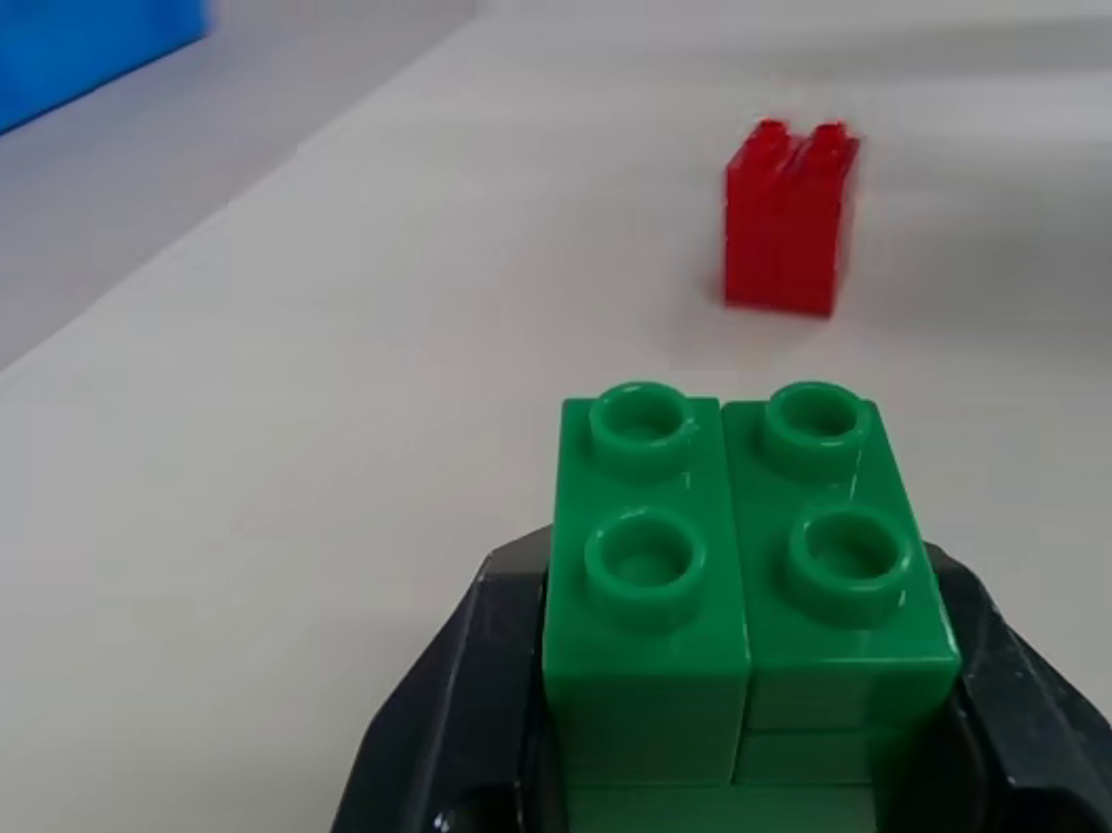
(1) After mirroring the image left-to-right, is the red cube at (x=788, y=184) on the left or right side?
Solution: Left
(2) Which vertical rule-of-thirds line is the red cube at (x=788, y=184) farther from: right or left?
Solution: Left
